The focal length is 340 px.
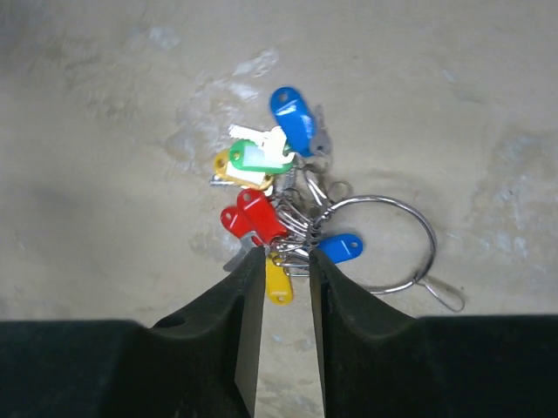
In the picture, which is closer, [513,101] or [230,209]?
[513,101]

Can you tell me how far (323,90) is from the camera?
21.9cm

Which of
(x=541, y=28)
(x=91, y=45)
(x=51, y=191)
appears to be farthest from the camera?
(x=51, y=191)

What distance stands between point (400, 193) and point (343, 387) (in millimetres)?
180

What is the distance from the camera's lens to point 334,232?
0.249 m

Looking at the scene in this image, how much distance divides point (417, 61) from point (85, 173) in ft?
0.931

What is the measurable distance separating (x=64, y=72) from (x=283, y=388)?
1.098 ft

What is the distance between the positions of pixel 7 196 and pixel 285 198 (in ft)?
1.005

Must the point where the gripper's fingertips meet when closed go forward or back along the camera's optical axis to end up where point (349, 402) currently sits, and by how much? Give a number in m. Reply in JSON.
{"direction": "back", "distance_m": 0.087}

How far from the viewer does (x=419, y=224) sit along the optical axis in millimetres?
228

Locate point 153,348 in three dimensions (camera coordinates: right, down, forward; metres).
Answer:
(-0.014, 0.015, 0.037)

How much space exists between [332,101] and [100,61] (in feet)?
0.610

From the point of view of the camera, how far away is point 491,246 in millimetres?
217

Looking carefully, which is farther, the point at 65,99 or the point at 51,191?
the point at 51,191

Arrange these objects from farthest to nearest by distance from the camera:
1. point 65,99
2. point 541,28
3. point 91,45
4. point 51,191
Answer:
point 51,191 → point 65,99 → point 91,45 → point 541,28

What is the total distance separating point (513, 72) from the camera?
0.606 ft

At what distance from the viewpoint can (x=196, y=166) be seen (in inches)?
10.54

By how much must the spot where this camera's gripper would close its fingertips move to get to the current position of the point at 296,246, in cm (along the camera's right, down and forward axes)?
(1.0, 0.9, 11.0)

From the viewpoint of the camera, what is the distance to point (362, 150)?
224 mm

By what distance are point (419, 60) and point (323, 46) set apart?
0.189 feet

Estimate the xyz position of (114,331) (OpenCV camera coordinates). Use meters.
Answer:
(-0.017, 0.012, 0.033)

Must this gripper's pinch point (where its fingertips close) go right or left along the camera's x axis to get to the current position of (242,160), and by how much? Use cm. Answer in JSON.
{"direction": "left", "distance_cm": 2.9}

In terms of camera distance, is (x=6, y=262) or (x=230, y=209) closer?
(x=230, y=209)

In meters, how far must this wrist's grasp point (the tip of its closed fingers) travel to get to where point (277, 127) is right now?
0.115

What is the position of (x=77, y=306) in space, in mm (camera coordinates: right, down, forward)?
(-229, 103, 374)

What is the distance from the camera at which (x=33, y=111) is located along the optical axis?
0.303 metres

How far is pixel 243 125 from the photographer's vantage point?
244 mm
